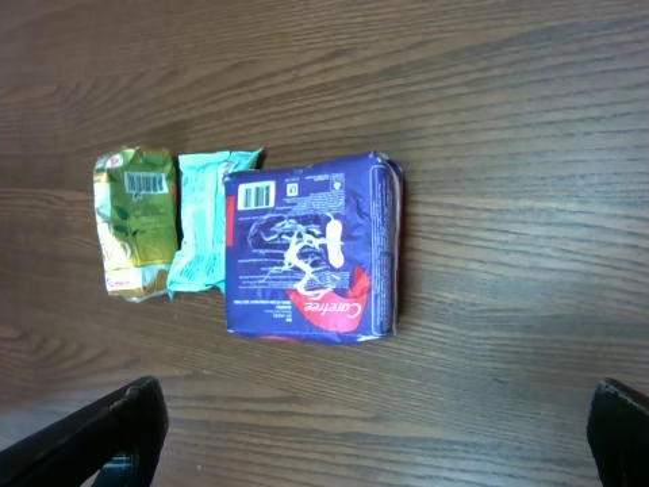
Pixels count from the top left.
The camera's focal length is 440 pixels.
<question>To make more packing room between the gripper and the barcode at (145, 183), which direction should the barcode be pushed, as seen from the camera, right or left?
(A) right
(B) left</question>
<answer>B</answer>
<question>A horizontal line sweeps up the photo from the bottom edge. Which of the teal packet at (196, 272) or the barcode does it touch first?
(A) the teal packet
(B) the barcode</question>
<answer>A</answer>
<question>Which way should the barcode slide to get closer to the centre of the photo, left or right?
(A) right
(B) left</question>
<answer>A</answer>
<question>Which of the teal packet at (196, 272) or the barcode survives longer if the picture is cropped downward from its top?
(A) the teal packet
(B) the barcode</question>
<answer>A</answer>
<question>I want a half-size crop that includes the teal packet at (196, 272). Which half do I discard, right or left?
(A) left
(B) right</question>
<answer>B</answer>
